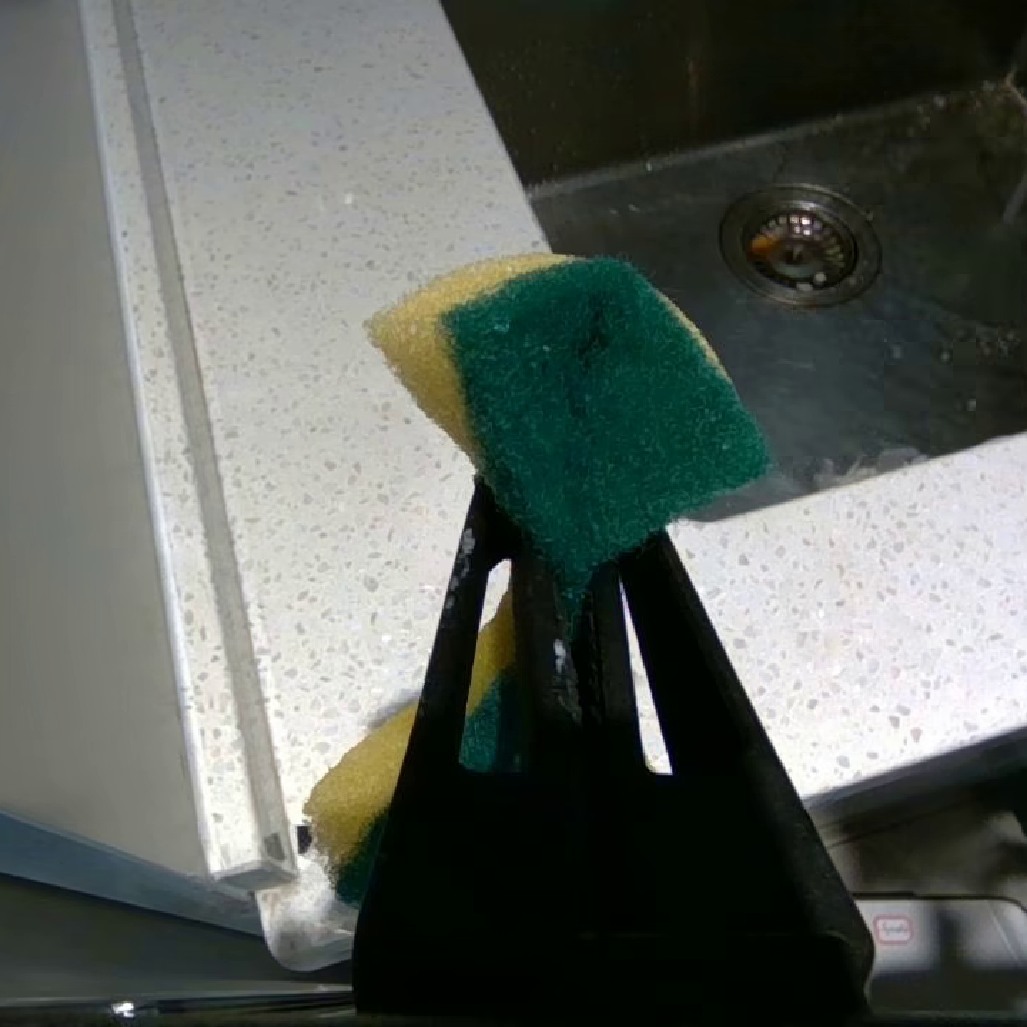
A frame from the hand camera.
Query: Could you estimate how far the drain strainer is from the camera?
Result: Around 66.8 centimeters.
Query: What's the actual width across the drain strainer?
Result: Around 11.4 centimeters.
